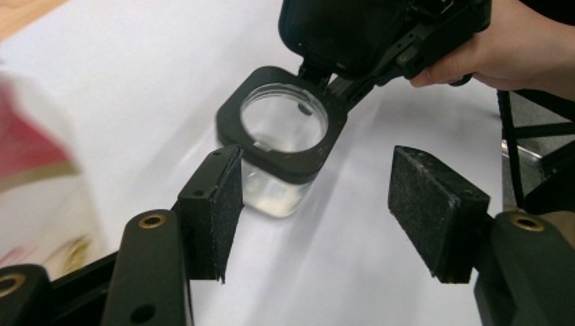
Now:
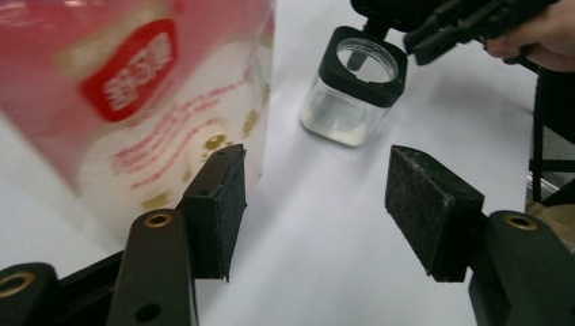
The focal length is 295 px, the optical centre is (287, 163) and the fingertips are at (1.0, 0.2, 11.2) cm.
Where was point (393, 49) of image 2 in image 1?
[329, 100]
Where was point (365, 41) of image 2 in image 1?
[296, 88]
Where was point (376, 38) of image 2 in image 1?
[311, 85]
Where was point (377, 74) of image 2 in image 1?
[307, 129]
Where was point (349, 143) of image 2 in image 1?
[278, 214]
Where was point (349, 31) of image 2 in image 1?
[276, 74]
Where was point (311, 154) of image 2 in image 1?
[242, 220]
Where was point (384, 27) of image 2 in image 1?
[324, 71]
